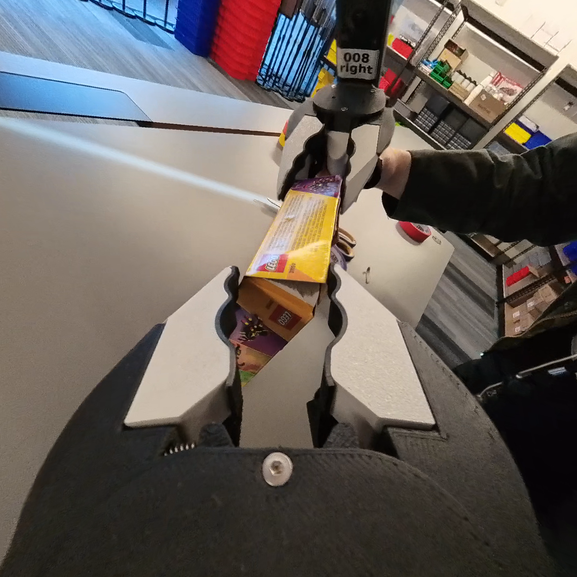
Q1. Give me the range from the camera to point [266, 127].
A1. approximately 733 mm

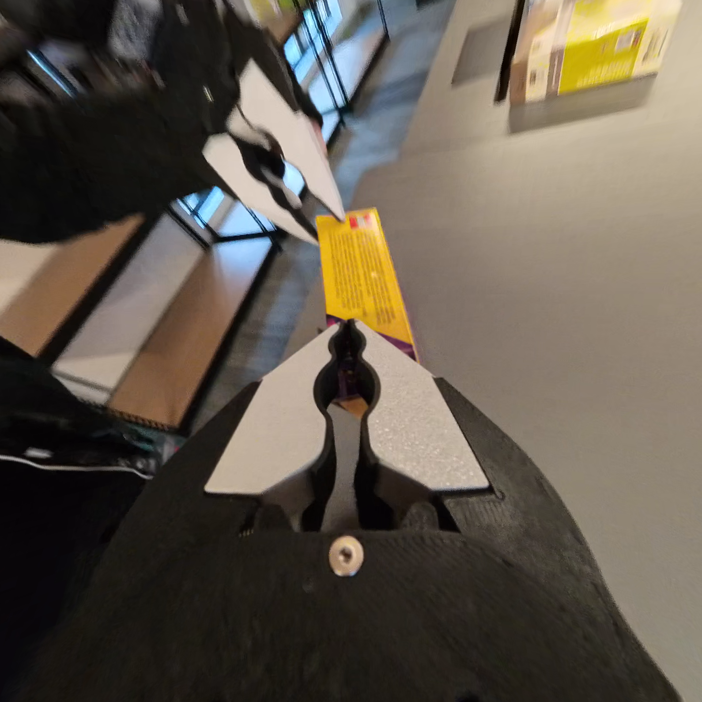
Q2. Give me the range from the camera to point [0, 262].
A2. approximately 1261 mm

